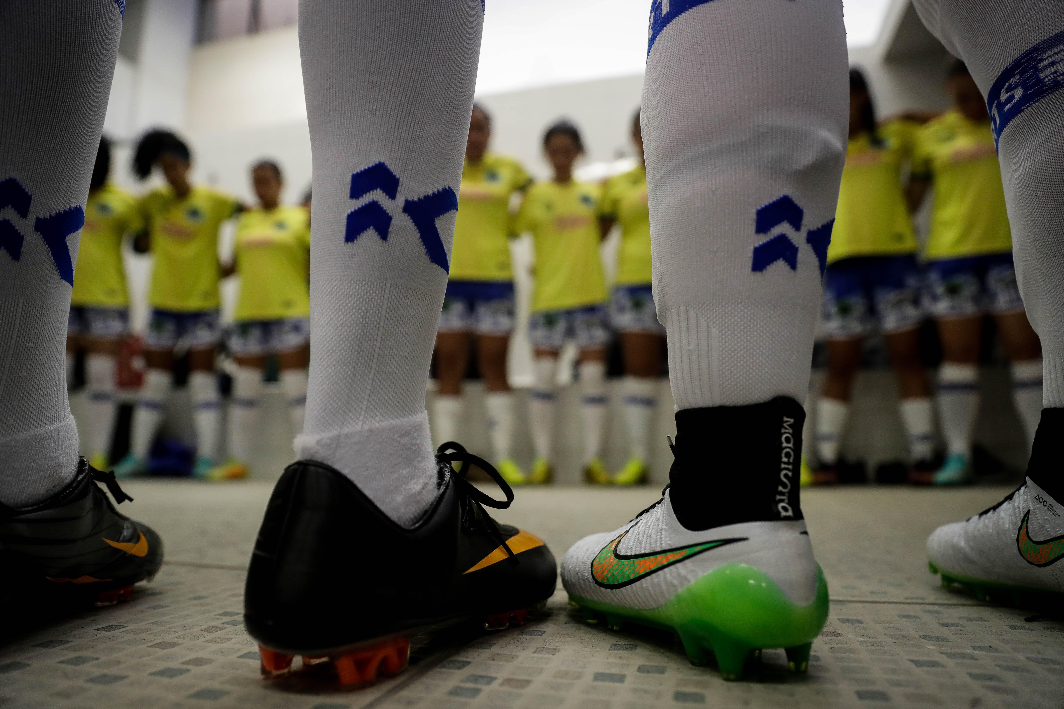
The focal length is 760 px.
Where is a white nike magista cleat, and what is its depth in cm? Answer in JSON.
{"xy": [717, 556], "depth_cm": 51.3}
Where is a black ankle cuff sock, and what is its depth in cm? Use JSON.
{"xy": [737, 464], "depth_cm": 51.4}
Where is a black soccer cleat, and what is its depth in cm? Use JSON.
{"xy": [382, 571], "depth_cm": 49.3}
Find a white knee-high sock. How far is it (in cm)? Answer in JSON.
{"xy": [100, 401], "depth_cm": 289.5}
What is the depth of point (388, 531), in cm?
50.0
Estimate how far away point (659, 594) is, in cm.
54.7
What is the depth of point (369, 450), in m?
0.508
